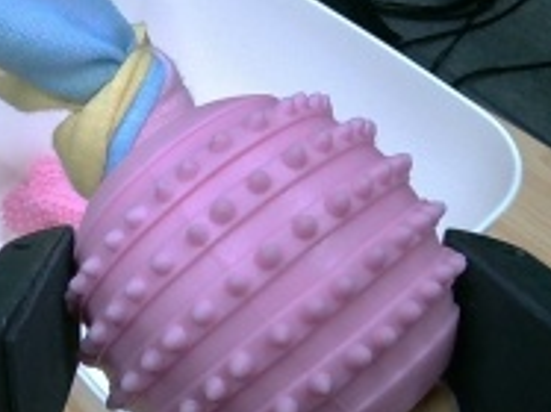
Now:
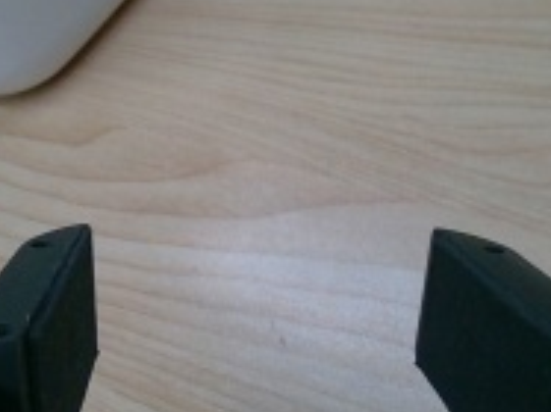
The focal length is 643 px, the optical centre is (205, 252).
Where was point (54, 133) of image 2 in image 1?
out of view
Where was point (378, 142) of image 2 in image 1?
out of view
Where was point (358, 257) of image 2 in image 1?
out of view
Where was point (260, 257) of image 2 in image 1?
out of view
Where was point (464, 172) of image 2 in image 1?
out of view
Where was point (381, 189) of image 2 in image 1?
out of view
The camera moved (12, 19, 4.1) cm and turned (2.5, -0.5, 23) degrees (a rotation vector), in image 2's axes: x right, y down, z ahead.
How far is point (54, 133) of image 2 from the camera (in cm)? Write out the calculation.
In image 1: out of view, so can't triangulate
Estimated depth ≈ 24.3 cm
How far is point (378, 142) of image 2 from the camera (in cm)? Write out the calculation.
In image 1: out of view, so can't triangulate
Estimated depth ≈ 19.5 cm
